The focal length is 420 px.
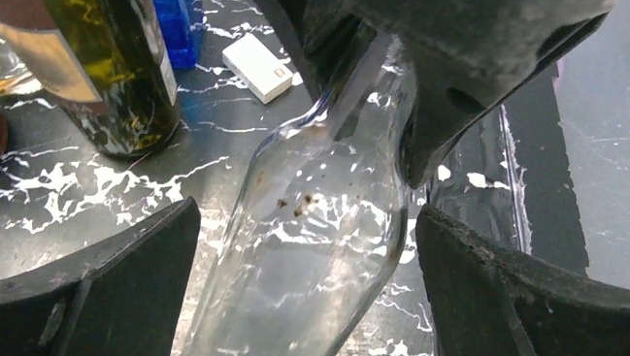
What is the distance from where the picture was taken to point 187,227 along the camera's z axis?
5.34 inches

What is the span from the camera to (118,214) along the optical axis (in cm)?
29.5

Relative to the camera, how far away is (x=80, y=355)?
73mm

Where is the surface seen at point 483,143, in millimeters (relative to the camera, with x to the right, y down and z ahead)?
(145, -30, 360)

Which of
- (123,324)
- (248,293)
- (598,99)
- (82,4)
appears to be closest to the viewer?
(123,324)

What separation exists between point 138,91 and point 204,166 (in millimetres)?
86

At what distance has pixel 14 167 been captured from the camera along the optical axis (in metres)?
0.297

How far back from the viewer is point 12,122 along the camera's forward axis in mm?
309

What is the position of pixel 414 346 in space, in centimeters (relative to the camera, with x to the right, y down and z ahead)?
(6.9, 11.6, 29.1)

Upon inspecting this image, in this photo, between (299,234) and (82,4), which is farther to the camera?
(82,4)

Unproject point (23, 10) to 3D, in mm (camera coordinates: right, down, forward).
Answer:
(-118, -68, 164)

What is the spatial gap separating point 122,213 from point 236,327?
0.701 feet

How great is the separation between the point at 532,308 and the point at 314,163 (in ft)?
0.227

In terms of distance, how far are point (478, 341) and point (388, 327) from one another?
0.686 feet

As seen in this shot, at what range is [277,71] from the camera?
0.339 meters

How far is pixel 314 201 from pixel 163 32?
24.4 centimetres

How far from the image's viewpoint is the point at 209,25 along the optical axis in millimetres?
365

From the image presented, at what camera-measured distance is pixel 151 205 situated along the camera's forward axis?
0.301 meters

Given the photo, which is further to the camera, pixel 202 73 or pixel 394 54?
pixel 202 73

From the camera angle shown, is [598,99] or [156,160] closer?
[156,160]

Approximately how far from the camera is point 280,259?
0.119 metres

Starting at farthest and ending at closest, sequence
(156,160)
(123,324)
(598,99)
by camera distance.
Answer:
1. (598,99)
2. (156,160)
3. (123,324)

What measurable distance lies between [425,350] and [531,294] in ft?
0.788
